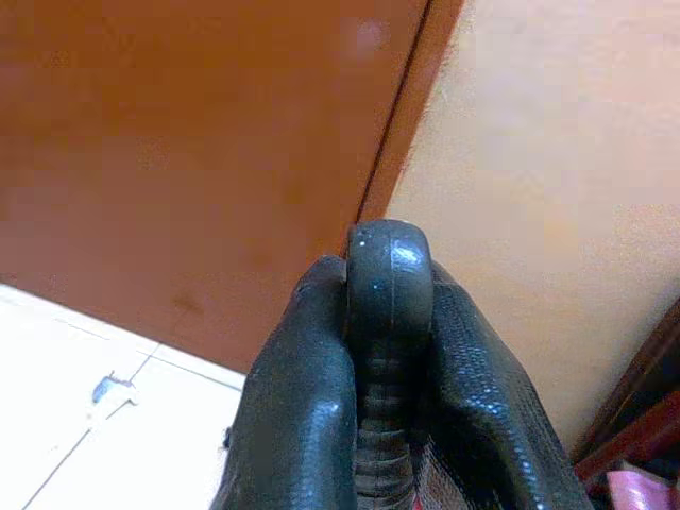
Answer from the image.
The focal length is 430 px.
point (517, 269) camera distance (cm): 65
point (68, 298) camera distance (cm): 96
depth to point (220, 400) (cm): 90
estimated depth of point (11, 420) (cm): 78
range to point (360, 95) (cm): 58
